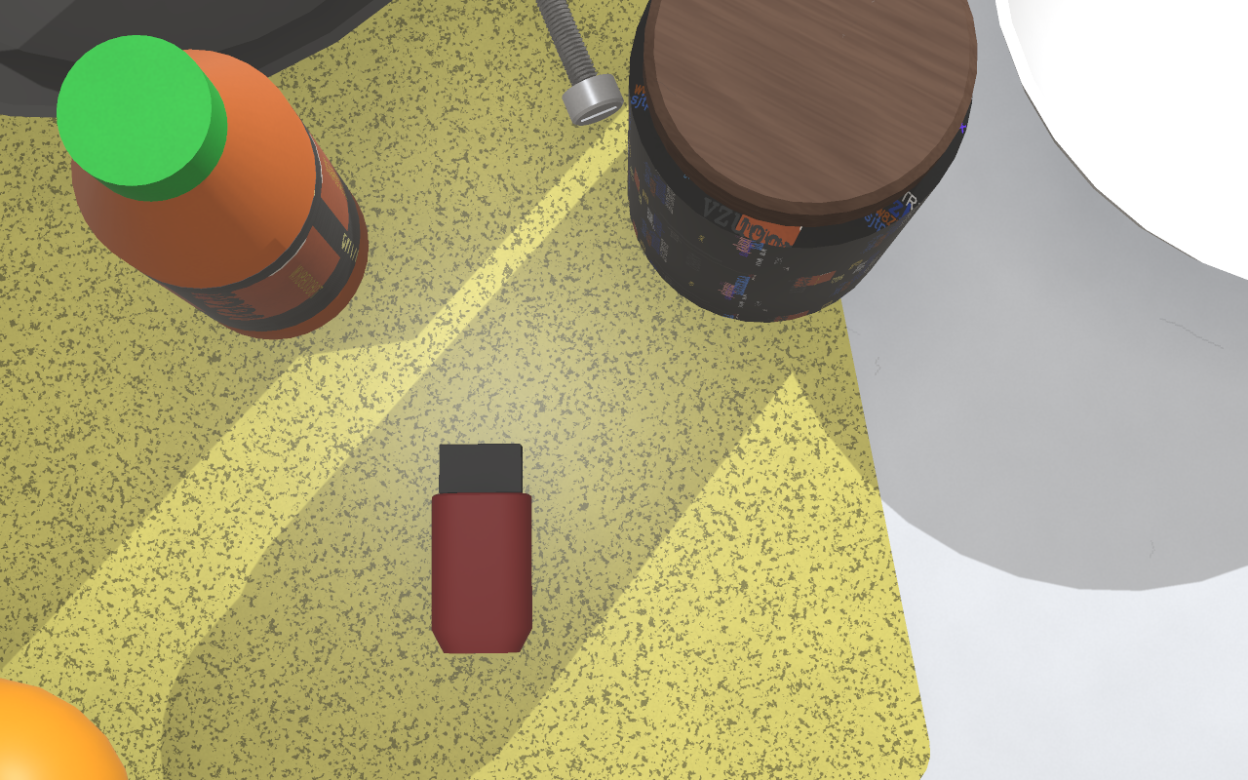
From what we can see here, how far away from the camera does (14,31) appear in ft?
1.475

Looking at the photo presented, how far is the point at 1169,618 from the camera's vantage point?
435 millimetres

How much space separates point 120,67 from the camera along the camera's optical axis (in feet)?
1.045

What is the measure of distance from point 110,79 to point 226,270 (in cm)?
5.2

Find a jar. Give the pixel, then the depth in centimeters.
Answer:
[789,141], 32.4 centimeters

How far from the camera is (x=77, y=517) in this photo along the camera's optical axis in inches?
17.24

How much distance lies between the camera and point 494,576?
420mm

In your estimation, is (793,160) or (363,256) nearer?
(793,160)

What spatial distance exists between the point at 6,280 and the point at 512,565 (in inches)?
6.28

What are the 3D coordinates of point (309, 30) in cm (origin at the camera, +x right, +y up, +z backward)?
(-8.1, 9.3, -42.3)

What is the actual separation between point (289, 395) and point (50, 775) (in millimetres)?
117

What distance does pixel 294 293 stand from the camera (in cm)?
40.0

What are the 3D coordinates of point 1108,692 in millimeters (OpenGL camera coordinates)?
(128, -80, -433)

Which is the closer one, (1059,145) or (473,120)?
(1059,145)

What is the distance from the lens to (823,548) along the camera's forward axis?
1.433ft

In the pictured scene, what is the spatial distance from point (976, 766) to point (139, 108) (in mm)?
266

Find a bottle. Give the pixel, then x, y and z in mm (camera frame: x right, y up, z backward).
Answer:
(211,185), at (-84, 42, -334)

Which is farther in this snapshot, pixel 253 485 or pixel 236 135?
pixel 253 485

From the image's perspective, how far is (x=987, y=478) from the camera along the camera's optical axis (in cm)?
44.0
